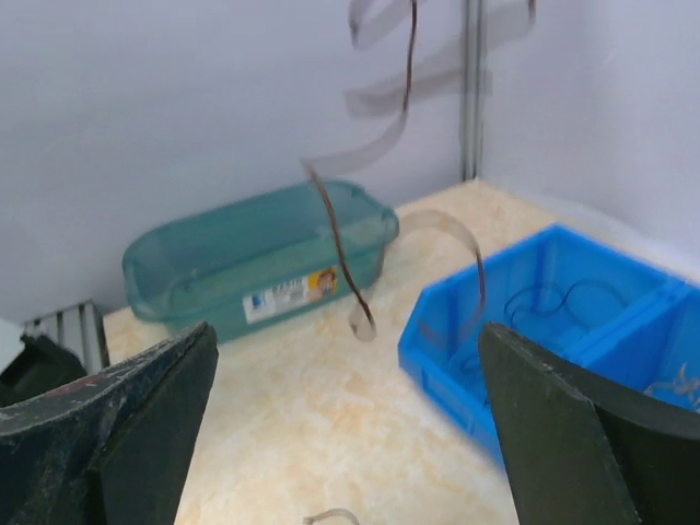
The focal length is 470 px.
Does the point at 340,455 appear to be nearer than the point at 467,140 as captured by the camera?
Yes

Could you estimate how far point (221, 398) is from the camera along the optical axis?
53.3cm

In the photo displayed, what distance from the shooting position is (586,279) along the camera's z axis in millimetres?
523

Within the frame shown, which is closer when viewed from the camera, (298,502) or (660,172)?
(298,502)

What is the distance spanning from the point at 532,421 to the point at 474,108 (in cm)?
87.6

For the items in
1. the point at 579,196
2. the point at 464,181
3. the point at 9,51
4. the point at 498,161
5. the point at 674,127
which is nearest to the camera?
the point at 9,51

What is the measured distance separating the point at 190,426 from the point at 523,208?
78.1cm

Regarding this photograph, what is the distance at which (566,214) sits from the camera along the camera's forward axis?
784 millimetres

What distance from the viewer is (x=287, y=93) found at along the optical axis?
28.61 inches

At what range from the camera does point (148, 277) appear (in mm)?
671

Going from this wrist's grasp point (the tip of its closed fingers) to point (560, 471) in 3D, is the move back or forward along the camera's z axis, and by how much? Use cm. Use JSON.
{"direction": "back", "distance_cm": 5.9}

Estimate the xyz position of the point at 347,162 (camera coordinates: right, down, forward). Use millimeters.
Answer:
(-4, -175, 831)

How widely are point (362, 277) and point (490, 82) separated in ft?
1.536

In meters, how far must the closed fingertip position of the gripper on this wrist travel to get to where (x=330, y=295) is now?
0.490

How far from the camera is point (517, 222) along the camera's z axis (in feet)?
2.542

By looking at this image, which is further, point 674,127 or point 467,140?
point 467,140

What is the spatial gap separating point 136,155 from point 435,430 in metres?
0.535

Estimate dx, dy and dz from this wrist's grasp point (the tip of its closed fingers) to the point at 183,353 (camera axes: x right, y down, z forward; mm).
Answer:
(-42, 2, -29)

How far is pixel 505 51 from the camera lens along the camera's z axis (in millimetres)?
797

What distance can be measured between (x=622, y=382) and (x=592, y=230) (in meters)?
0.379

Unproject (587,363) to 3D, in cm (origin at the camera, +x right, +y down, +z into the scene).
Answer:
(19.0, 8.1, 37.0)

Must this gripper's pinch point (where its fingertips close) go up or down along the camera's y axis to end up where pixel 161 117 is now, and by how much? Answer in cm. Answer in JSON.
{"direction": "up", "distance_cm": 22.2}

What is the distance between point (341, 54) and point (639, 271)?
0.530 meters

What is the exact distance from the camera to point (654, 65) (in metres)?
0.598

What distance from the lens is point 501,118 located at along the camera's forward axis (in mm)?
860

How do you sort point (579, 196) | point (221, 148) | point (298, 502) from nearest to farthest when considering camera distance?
point (298, 502), point (221, 148), point (579, 196)

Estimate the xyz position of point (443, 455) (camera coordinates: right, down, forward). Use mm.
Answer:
(88, 182, 441)
